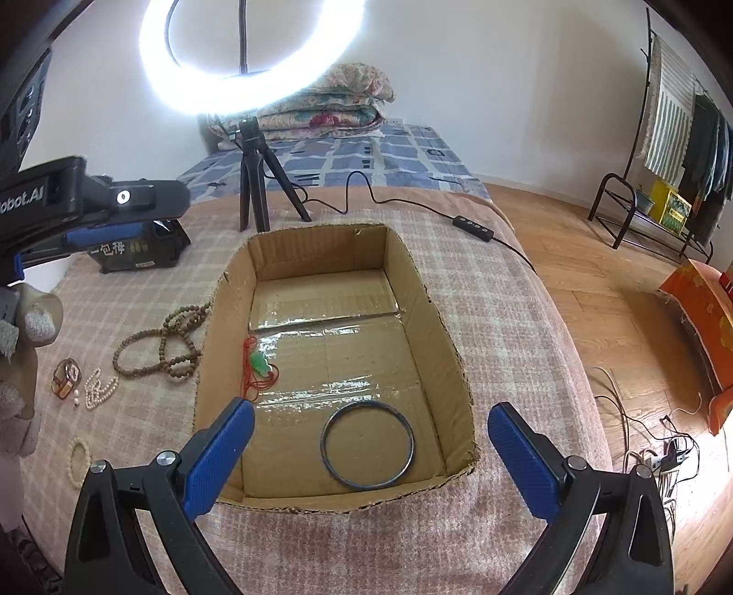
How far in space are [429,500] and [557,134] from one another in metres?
1.953

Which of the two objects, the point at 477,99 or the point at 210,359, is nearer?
the point at 210,359

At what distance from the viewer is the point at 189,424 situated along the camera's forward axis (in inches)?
7.99

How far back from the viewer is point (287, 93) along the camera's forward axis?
0.235 m

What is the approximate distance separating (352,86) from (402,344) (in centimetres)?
98.7

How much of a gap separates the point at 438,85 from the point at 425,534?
1721 millimetres

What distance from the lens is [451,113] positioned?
121.4 cm

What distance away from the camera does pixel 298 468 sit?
0.598 feet

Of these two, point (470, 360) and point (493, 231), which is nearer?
point (470, 360)

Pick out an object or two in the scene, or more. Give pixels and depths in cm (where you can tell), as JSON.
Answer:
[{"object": "dark bangle", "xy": [368, 443]}, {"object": "cardboard box", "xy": [415, 293], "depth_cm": 24.8}, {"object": "green pendant", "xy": [260, 364], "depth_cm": 24.2}, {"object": "wooden bead necklace", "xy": [161, 341]}]

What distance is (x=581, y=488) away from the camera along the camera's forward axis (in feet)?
0.159

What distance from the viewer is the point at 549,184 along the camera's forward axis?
1425 mm

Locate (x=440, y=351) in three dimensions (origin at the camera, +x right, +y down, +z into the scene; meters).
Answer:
(0.054, 0.026, 0.205)

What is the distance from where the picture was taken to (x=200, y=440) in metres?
0.072

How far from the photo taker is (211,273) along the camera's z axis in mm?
344

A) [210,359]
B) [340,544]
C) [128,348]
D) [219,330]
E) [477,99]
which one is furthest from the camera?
[477,99]

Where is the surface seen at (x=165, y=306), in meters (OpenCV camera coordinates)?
(-0.267, -0.015, 0.301)

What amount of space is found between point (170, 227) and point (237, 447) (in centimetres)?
41.3
